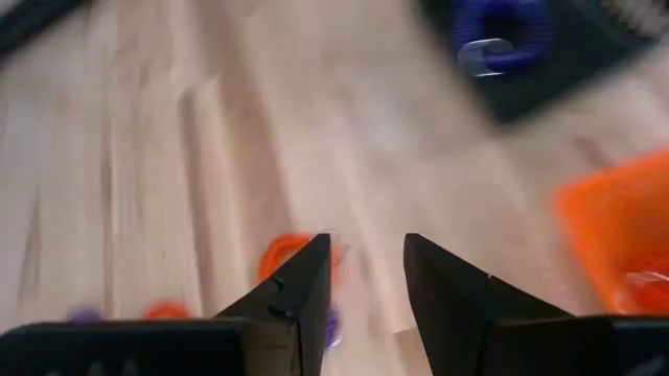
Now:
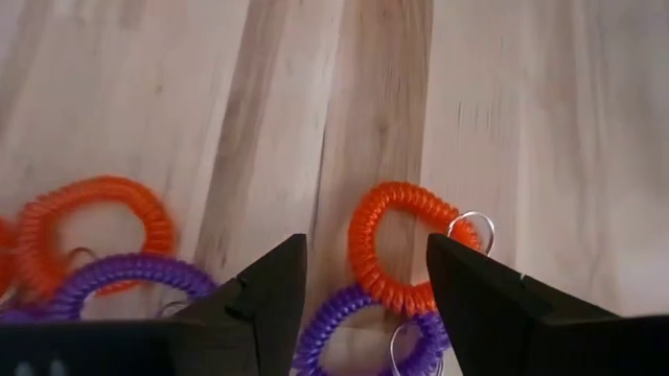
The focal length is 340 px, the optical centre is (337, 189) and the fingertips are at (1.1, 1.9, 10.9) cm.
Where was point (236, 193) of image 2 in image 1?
[212, 281]
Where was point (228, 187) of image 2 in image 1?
[207, 280]
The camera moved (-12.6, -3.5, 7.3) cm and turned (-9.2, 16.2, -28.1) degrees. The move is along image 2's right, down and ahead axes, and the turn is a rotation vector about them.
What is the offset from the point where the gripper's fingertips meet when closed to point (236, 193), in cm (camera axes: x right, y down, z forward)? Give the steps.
In image 1: (212, 281)
Lens distortion: small
Corrected for the turn = (212, 281) rotated by (9.2, -16.2, 28.1) degrees = (72, 132)
Disparity in x = 72 - 236 = -164 px
Pixels from centre = 72 - 337 = -265 px
Depth = (focal length * move right - pixels from centre * move ahead) / disparity = (340 * (-12.6) - (-265) * 7.3) / (-164) = (-4284 - (-1934.5)) / (-164) = -2349.5 / (-164) = 14.3 cm
Right of the camera = (x - centre x) * depth / focal length = (236 - 337) * 14.3 / 340 = -4.2 cm
Down from the camera = (y - centre y) * depth / focal length = (193 - 189) * 14.3 / 340 = 0.2 cm
From the fingertips = (right, down, depth) - fingertips = (-4.2, 0.2, 14.3) - (1.1, 1.9, 10.9) = (-5.3, -1.7, 3.4) cm
Between the fingers? no
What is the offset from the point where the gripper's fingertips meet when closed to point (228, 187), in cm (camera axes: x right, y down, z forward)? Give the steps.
In image 1: (207, 280)
Lens distortion: small
Corrected for the turn = (207, 280) rotated by (9.2, -16.2, 28.1) degrees = (66, 128)
Disparity in x = 66 - 228 = -162 px
Pixels from centre = 66 - 337 = -271 px
Depth = (focal length * move right - pixels from centre * move ahead) / disparity = (340 * (-12.6) - (-271) * 7.3) / (-162) = (-4284 - (-1978.3)) / (-162) = -2305.7 / (-162) = 14.2 cm
Right of the camera = (x - centre x) * depth / focal length = (228 - 337) * 14.2 / 340 = -4.6 cm
Down from the camera = (y - centre y) * depth / focal length = (187 - 189) * 14.2 / 340 = -0.1 cm
From the fingertips = (right, down, depth) - fingertips = (-4.6, -0.1, 14.2) - (1.1, 1.9, 10.9) = (-5.7, -2.0, 3.3) cm
Between the fingers? no
